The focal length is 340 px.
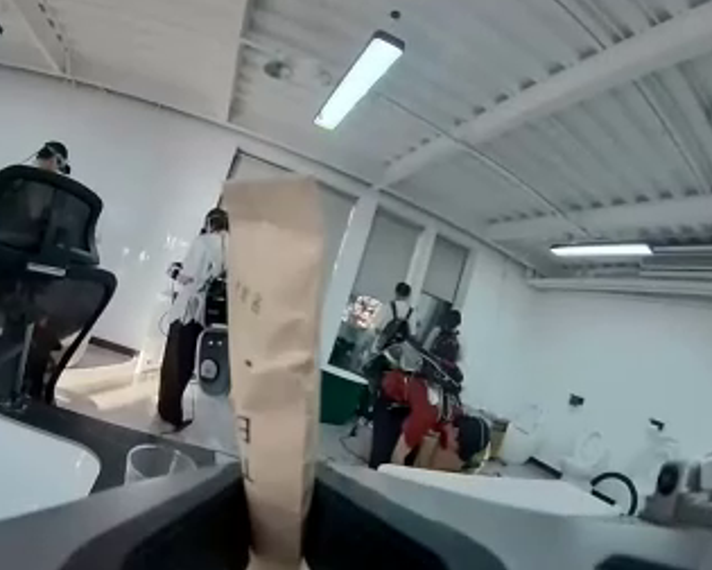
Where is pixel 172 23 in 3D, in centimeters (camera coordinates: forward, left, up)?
(207.8, 133.4, 212.2)

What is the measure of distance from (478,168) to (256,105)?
231.3 cm

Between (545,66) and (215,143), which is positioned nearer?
(545,66)

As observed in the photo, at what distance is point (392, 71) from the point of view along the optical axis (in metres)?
2.362

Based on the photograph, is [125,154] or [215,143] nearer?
[125,154]

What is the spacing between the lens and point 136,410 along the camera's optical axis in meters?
2.035

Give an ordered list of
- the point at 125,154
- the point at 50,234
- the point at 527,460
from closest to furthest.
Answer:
1. the point at 50,234
2. the point at 125,154
3. the point at 527,460

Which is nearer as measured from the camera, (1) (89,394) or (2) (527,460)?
(1) (89,394)

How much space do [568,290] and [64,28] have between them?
6.895 meters

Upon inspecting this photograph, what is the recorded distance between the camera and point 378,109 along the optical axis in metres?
2.879

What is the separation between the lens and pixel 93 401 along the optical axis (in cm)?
183.8

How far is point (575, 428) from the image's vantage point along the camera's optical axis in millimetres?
4105

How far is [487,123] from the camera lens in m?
2.512

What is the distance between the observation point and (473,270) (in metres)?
4.809

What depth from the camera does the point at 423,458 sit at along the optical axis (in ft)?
7.869

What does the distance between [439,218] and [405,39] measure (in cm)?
283.1

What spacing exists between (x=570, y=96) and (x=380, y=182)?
2365 millimetres

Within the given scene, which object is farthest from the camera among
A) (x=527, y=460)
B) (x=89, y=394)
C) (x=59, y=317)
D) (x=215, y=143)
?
(x=527, y=460)

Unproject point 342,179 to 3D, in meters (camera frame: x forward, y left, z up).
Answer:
(4.110, 0.141, 1.286)

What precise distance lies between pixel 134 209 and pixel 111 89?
4.569ft

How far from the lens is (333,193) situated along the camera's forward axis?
4123 mm

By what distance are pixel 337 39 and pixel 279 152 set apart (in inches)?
71.41

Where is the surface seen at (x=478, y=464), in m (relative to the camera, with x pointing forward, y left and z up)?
(2.632, -1.054, -1.455)
